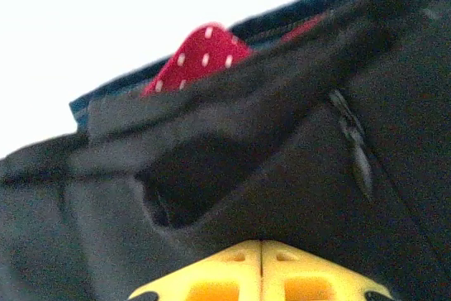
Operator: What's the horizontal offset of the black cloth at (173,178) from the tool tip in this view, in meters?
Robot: Left by 0.030 meters
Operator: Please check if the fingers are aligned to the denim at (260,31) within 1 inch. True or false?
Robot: False
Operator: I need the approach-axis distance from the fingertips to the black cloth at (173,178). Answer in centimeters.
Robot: 2.7 centimeters
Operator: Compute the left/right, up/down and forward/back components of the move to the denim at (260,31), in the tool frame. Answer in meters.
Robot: Right by 0.001 meters, then up by 0.047 meters, then forward by 0.102 meters
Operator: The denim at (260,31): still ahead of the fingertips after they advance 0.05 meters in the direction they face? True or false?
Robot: True
